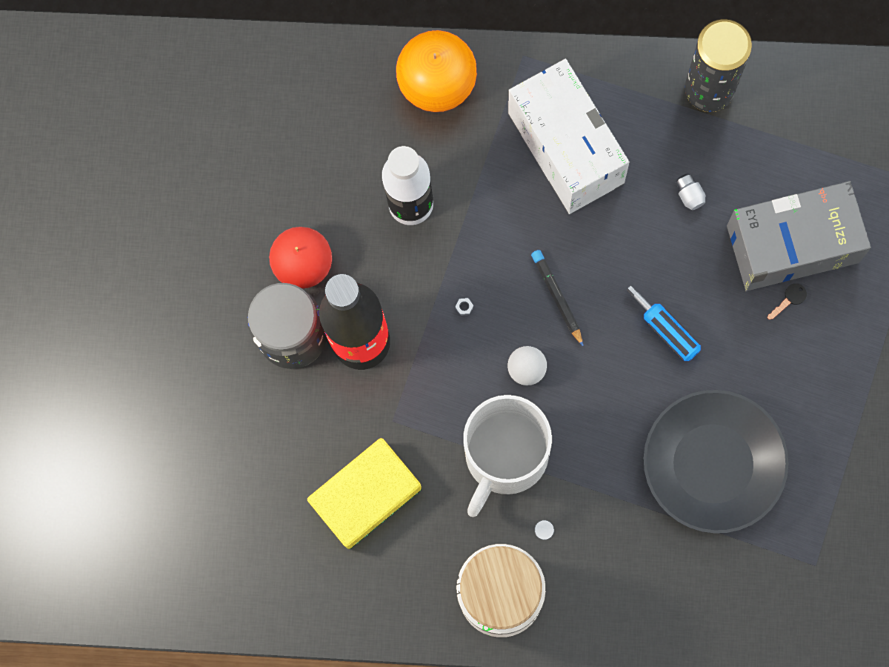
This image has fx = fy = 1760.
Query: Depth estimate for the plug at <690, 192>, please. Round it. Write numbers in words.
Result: one hundred eighty-two centimetres
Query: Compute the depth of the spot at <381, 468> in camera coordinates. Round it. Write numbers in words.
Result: one hundred seventy-six centimetres
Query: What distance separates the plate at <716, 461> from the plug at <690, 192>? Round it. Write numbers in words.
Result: twenty-eight centimetres
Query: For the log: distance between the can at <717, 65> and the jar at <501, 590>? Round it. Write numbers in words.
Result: fifty-six centimetres
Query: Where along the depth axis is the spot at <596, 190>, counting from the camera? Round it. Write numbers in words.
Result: one hundred eighty-one centimetres
